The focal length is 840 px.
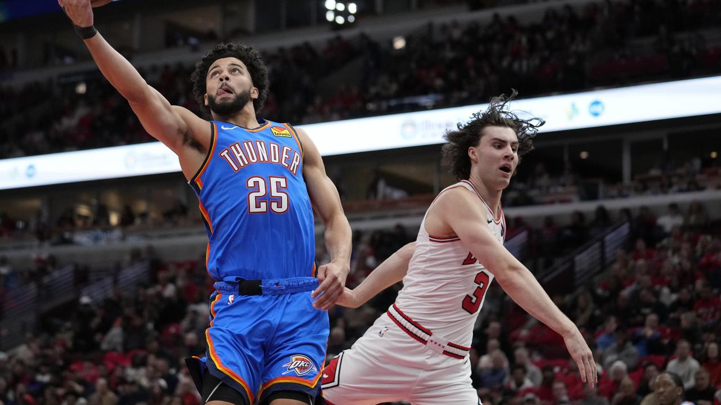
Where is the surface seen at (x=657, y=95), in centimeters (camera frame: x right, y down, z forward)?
(688, -249, 1947)

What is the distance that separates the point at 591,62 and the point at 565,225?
14.1 ft

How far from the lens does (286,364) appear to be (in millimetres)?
4262

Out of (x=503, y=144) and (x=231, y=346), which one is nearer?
(x=231, y=346)

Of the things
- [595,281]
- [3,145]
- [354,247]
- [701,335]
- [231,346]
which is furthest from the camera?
[3,145]

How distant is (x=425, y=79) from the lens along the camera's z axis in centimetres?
2339

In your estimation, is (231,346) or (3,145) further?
(3,145)

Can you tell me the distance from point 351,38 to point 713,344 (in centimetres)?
1911

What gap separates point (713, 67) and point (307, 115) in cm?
1075

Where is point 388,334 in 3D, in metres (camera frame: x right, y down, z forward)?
(0.18, 0.85, 5.36)

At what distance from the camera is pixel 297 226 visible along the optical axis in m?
4.50

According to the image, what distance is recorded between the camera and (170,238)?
25688 mm

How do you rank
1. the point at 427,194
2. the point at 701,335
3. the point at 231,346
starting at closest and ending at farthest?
the point at 231,346
the point at 701,335
the point at 427,194

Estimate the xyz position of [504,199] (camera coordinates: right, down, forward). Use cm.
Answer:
(366, -8, 2136)

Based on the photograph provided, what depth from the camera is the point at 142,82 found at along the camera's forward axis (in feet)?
13.8

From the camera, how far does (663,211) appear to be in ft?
62.7

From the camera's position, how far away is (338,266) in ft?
14.0

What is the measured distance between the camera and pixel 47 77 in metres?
33.3

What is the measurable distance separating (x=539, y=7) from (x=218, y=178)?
21.8 metres

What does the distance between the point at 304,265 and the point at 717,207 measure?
16242mm

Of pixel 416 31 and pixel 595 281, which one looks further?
pixel 416 31

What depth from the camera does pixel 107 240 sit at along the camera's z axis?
2644cm

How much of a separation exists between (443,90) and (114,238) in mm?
11456
